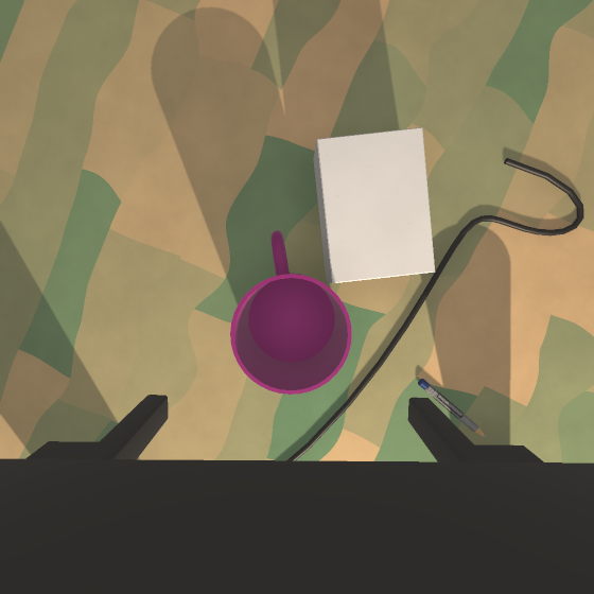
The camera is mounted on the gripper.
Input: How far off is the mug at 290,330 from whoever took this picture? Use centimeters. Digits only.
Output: 37.8
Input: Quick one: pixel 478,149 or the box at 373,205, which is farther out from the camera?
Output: pixel 478,149
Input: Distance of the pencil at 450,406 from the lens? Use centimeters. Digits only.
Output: 38.1
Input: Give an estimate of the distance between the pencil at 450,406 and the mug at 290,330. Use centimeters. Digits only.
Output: 17.4
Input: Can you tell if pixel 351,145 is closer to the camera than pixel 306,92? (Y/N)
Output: Y
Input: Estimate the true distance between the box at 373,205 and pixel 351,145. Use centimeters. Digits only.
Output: 5.1
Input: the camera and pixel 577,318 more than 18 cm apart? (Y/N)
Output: Y
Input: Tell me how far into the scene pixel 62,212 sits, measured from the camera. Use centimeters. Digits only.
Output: 37.3
